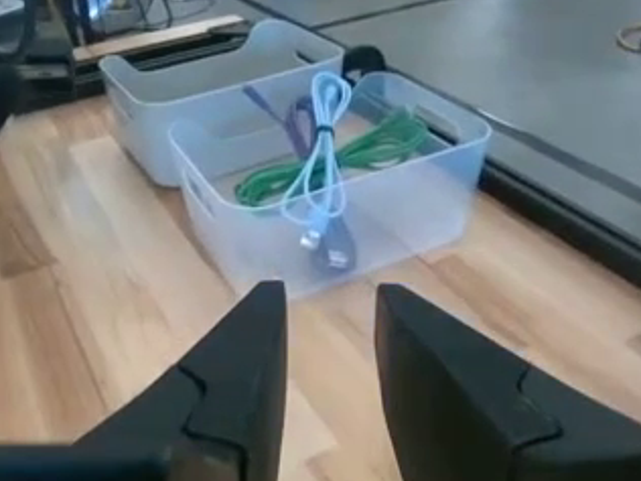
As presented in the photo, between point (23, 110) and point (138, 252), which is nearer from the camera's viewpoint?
point (138, 252)

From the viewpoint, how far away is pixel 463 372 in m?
0.076

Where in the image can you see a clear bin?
[398, 222]

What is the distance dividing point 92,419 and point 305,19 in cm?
349.5

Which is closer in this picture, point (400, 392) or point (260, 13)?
point (400, 392)

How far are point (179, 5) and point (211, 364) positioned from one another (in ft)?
13.571

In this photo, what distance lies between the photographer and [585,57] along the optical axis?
3.118m

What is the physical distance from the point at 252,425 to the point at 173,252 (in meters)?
0.420

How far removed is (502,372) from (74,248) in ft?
1.479

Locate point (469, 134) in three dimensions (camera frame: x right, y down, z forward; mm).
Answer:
(102, -74, 461)

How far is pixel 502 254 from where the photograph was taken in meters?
0.467

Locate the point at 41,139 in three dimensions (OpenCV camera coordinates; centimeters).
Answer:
(-27.7, -10.0, 62.6)

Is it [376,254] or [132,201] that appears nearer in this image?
[376,254]

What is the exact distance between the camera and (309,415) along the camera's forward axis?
1.171 feet

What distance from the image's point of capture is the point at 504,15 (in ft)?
11.947

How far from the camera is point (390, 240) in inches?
17.42

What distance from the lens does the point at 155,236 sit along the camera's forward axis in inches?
19.23

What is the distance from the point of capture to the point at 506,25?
3.518 m
